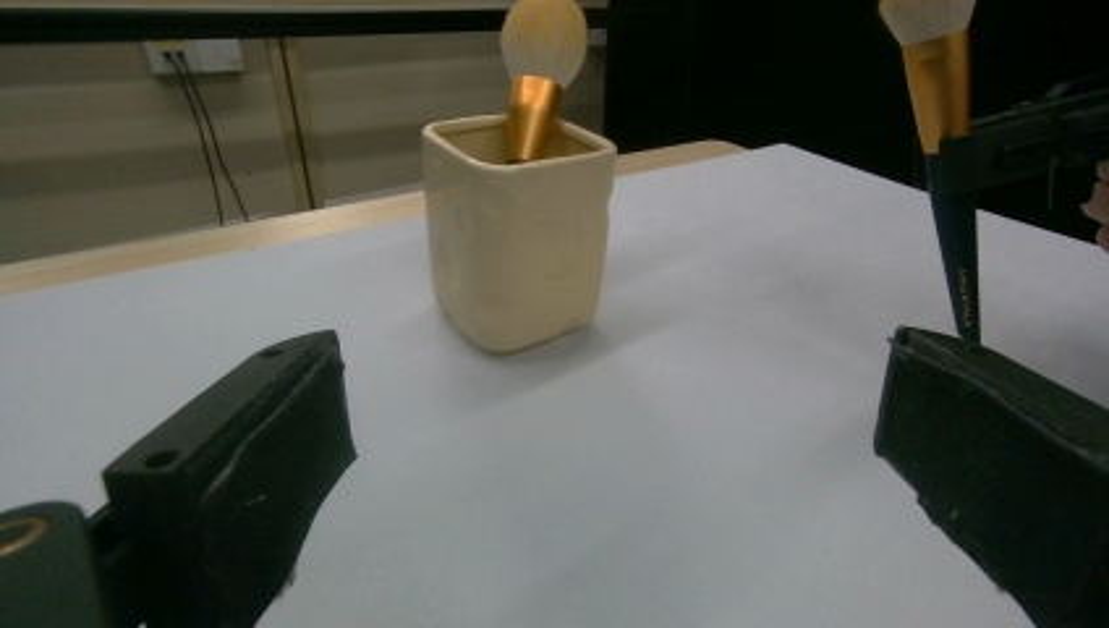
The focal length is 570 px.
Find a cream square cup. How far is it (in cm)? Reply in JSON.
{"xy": [519, 215], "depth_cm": 26.3}
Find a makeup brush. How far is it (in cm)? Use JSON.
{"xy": [545, 32], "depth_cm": 29.6}
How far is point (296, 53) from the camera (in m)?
1.31
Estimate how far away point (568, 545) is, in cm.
21.8
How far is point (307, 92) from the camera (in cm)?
136.1
